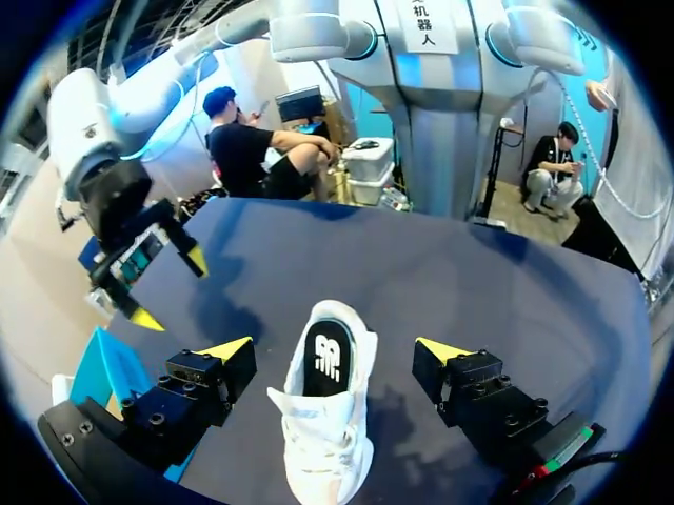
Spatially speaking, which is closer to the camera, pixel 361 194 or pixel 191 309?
pixel 191 309

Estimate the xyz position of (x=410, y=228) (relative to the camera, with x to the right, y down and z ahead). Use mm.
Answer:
(165, -64, 470)

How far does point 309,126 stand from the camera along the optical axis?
7.230ft

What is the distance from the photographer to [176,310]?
1.494 ft

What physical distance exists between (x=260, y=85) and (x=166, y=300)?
2495 mm

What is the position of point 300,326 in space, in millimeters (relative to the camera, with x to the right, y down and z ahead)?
(-60, 119, 369)

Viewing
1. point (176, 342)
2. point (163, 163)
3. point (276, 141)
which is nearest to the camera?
point (176, 342)

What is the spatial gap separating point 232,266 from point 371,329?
373mm

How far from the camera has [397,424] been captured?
0.23m

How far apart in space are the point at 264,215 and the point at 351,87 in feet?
6.72

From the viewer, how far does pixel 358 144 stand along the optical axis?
1681mm

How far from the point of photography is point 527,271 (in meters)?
0.32

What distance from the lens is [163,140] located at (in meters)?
1.23

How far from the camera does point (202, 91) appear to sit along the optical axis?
3.541ft

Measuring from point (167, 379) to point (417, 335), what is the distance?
327 mm

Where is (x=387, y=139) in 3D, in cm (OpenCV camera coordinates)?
(44.4, -101.4, 168.4)

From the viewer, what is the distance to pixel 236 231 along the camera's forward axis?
0.62 metres

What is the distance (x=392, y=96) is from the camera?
1.656 feet

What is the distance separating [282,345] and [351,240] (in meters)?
0.26

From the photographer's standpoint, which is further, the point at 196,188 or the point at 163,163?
the point at 196,188

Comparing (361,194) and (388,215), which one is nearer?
(388,215)

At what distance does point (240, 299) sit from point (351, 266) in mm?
243

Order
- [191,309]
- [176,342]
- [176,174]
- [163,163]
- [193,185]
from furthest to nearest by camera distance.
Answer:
[193,185], [176,174], [163,163], [191,309], [176,342]
